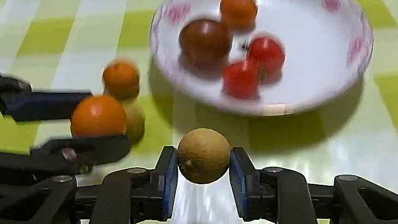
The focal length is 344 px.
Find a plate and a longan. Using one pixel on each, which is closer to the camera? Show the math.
Plate: pixel (350, 70), depth ≈ 23.9 cm
Longan: pixel (204, 154), depth ≈ 14.1 cm
Comparison: 14.1 < 23.9
Answer: longan
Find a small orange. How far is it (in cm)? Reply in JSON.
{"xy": [122, 77], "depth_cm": 26.4}
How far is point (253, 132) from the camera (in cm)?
24.4
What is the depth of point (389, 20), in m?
0.311
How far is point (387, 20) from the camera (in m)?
0.310
